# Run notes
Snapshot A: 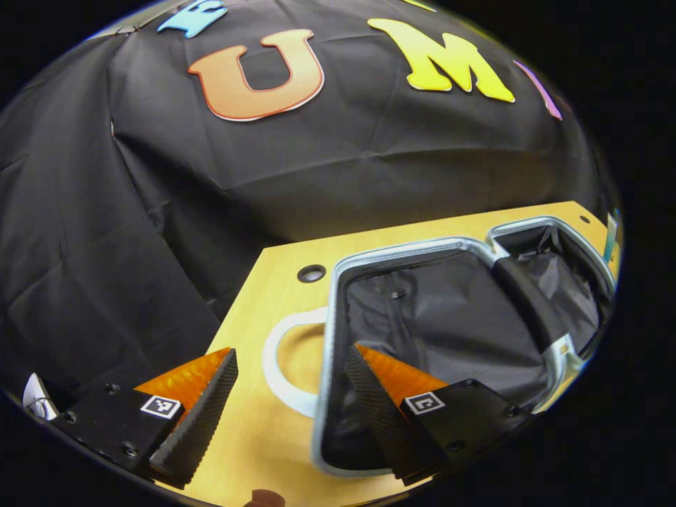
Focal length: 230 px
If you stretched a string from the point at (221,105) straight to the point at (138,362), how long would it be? roughly 751 mm
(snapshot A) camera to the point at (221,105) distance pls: roughly 318 mm
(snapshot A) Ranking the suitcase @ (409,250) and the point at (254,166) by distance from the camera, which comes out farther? the point at (254,166)
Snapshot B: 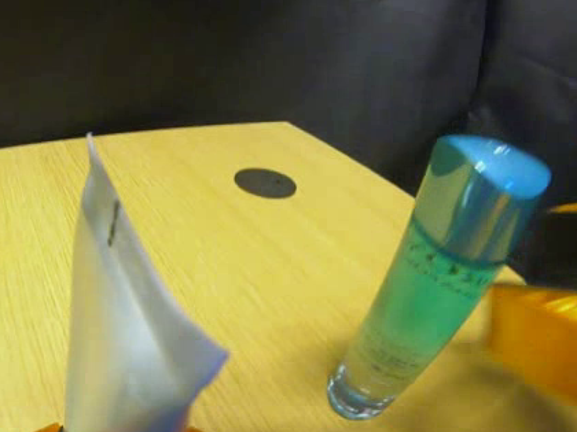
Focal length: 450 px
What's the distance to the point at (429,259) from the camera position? roughly 138 mm
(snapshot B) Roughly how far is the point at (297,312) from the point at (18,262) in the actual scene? roughly 158 mm
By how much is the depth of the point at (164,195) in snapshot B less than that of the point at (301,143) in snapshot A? 77 mm
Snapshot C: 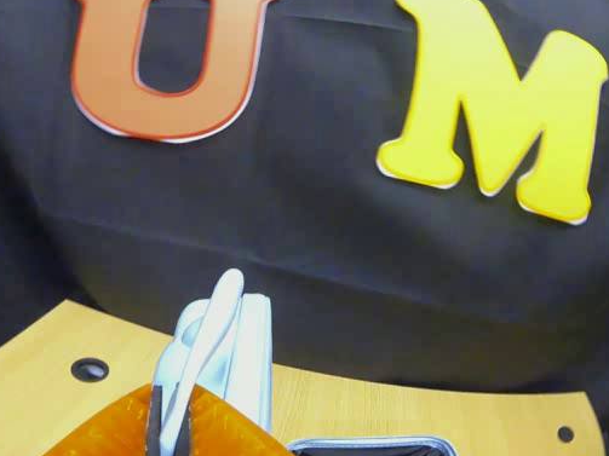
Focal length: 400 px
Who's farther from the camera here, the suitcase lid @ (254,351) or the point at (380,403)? the point at (380,403)
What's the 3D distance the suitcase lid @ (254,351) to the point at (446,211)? roughly 356 mm
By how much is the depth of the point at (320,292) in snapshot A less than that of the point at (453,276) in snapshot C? 164 mm
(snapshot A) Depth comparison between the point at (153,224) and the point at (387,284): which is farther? the point at (153,224)
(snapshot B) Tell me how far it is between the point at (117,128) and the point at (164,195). roughly 136 mm
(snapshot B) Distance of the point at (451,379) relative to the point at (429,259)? roughly 126 mm
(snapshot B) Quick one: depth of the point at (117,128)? roughly 381 mm
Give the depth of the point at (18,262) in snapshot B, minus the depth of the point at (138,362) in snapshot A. -134 mm
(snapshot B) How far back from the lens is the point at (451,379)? roughly 219 mm
